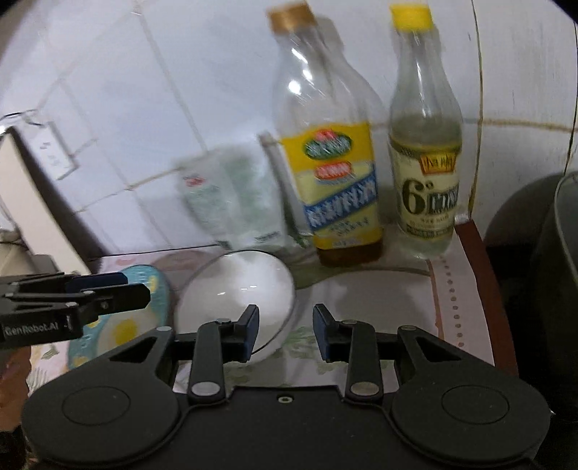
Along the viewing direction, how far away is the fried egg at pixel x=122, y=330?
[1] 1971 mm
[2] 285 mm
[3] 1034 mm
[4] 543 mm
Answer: 2
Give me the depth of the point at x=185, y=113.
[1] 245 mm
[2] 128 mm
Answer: 1
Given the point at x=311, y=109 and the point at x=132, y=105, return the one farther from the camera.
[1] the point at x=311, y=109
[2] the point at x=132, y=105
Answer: 2
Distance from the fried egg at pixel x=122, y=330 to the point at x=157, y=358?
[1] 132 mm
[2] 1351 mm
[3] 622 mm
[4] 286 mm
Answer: 4
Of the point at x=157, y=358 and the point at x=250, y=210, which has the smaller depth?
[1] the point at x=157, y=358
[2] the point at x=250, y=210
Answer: 1
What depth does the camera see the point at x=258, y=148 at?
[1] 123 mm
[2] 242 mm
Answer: 2
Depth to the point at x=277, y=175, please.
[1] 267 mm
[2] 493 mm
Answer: 1
